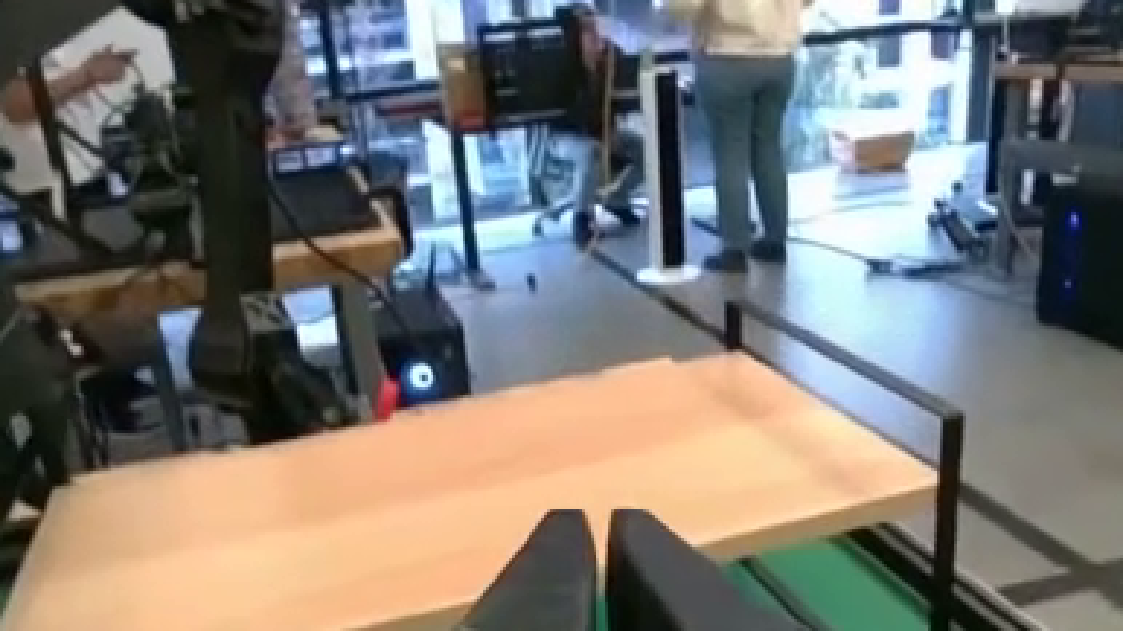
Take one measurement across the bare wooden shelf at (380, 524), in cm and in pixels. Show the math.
Actual span ≈ 39.4 cm
Opposite edges: (3, 620), (835, 410)
Span in pixels = sqrt((835 - 3)^2 + (620 - 410)^2) = 858 px
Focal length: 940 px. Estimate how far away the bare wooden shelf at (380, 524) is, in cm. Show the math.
Distance = focal length * actual span / span in pixels = 940 * 39.4 / 858 = 43.2 cm
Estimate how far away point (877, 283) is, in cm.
345.8
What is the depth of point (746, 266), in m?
3.804
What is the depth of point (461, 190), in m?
3.709
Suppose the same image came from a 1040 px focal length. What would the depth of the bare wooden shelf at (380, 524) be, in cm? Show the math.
Distance = focal length * actual span / span in pixels = 1040 * 39.4 / 858 = 47.8 cm
